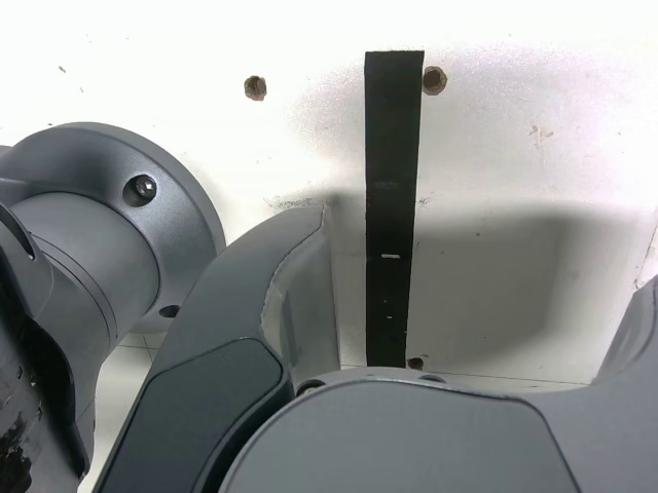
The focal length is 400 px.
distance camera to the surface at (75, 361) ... 124 mm
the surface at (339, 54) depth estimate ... 139 mm
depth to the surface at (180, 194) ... 163 mm
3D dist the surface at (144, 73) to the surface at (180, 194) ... 47 mm
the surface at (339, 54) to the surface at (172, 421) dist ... 124 mm
